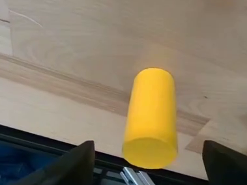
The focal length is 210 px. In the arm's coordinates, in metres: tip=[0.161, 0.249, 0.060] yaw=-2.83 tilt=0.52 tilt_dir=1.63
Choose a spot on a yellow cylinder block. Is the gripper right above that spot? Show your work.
Yellow cylinder block: at (150, 118)
Where the gripper would land: (153, 150)
Gap right in the picture: about -0.002 m
Gap up in the picture: about 0.012 m
Picture right, in the arm's axes = (cos(yaw), sin(yaw)) = (cos(-2.83), sin(-2.83)) = (-0.952, -0.307)
Picture up, in the arm's axes = (-sin(yaw), cos(yaw)) = (0.307, -0.952)
Move = gap right * picture right + gap up * picture up = -0.002 * (-0.952, -0.307) + 0.012 * (0.307, -0.952) = (0.006, -0.011) m
New position = tip + move = (0.161, 0.249) + (0.006, -0.011) = (0.167, 0.238) m
Length of the move = sqrt(0.006^2 + (-0.011)^2) = 0.013 m
Lined up (within 0.02 m)? 0.013 < 0.02, so yes
